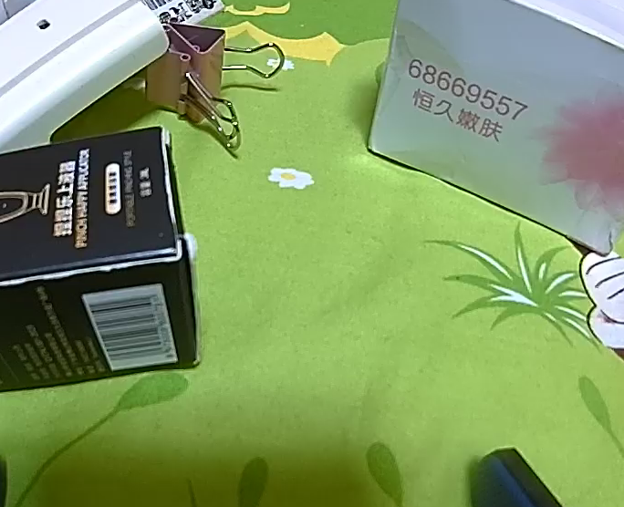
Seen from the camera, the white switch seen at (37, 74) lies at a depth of 146 mm.
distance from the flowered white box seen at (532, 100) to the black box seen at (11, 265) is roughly 136 mm
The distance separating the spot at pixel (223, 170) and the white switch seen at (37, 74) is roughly 65 mm.
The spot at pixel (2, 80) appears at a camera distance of 144 mm.
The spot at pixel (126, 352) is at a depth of 112 mm.
